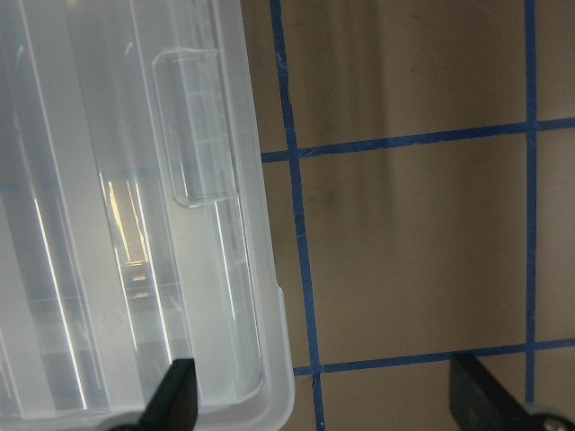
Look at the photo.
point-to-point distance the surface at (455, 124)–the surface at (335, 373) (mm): 294
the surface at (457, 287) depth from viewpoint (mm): 446
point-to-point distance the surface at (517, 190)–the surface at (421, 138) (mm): 114
